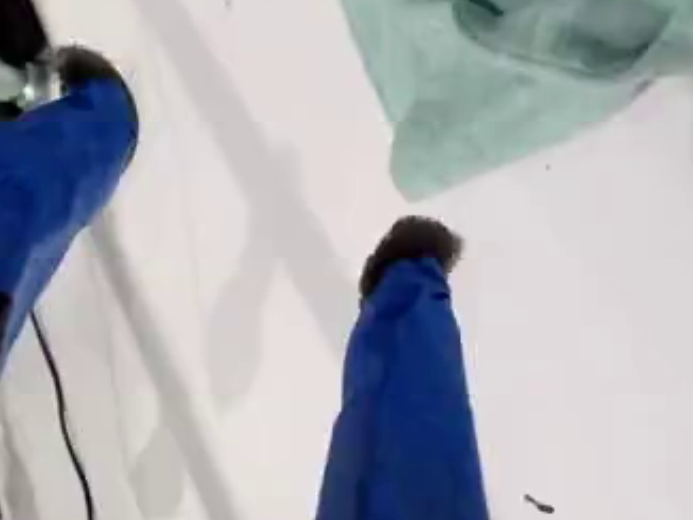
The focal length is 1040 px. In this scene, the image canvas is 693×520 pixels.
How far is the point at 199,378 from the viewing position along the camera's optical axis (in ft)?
1.675

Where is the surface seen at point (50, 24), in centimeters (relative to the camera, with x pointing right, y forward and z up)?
(-17.8, 64.5, 14.1)

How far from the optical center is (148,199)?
53.9cm

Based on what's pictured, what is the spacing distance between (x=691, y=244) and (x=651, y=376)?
35 mm

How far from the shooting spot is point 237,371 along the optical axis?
46.8cm

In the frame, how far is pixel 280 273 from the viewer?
1.367ft

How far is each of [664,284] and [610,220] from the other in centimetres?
2.1

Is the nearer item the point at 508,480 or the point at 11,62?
the point at 508,480

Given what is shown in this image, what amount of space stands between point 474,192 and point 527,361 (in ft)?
0.162

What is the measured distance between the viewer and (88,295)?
64.7 centimetres

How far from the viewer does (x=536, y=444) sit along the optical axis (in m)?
0.286

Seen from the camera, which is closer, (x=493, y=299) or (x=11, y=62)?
(x=493, y=299)

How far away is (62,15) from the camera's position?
626 mm

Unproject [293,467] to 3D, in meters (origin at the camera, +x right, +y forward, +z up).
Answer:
(-0.022, 0.434, -0.087)

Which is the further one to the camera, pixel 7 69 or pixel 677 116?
pixel 7 69

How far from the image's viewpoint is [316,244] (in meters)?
0.389

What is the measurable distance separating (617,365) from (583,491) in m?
0.038

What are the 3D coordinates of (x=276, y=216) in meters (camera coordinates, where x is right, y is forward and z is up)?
(-0.028, 0.414, 0.017)

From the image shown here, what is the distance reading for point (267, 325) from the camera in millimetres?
434

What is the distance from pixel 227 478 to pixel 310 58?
0.218m

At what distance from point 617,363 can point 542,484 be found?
1.88 inches
